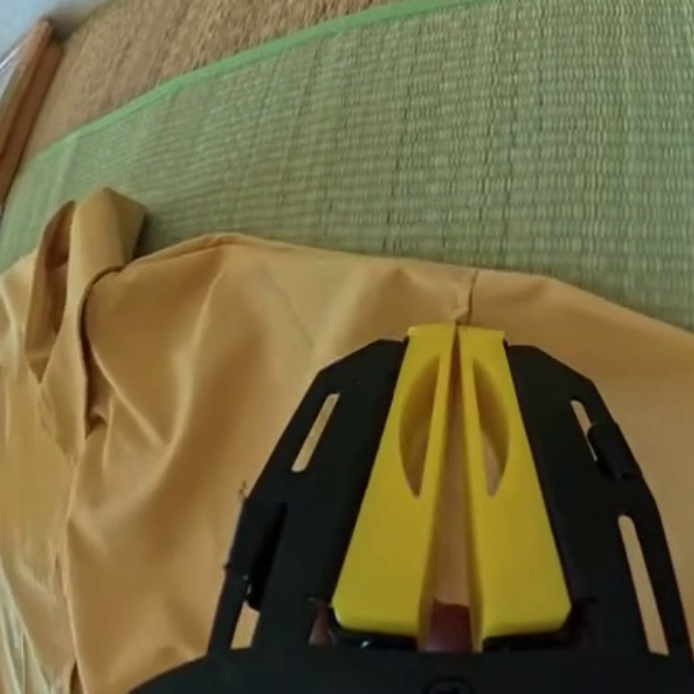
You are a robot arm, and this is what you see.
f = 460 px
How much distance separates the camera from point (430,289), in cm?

17.1 centimetres

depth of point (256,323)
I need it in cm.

21.2 centimetres

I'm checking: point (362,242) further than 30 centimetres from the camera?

no

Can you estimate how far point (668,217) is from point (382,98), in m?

0.145 metres

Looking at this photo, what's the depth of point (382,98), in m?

0.209 metres

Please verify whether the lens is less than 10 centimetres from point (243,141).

no

